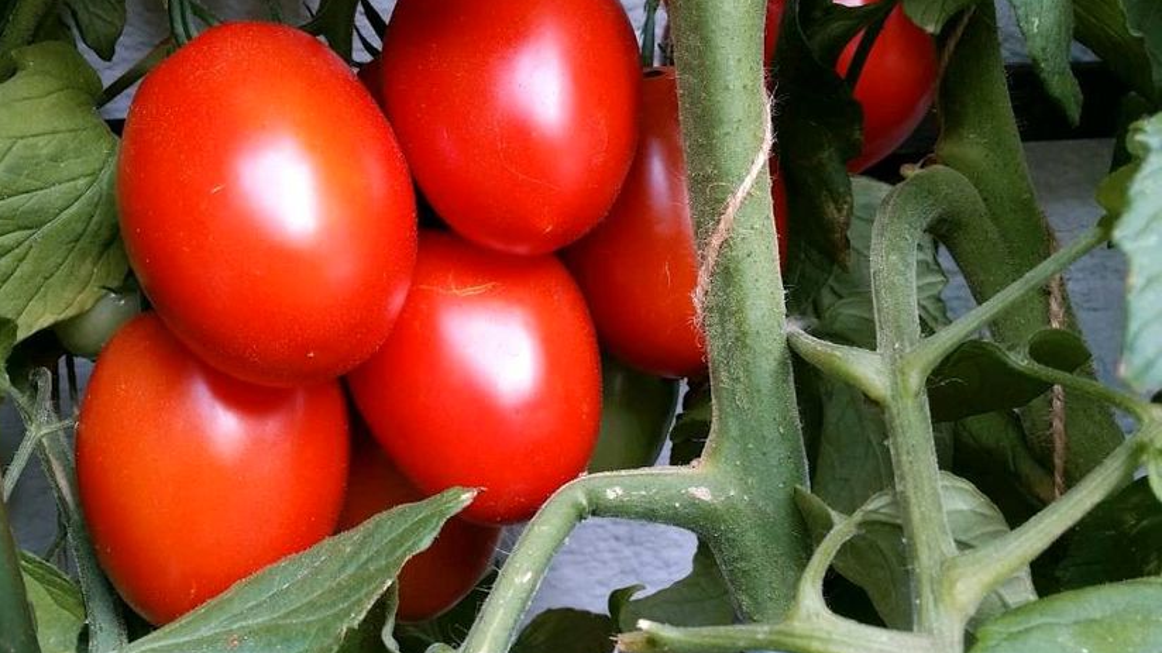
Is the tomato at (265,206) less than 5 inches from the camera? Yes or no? no
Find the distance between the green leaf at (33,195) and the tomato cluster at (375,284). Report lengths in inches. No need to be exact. 3 inches
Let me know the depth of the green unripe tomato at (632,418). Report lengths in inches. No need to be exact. 15 inches
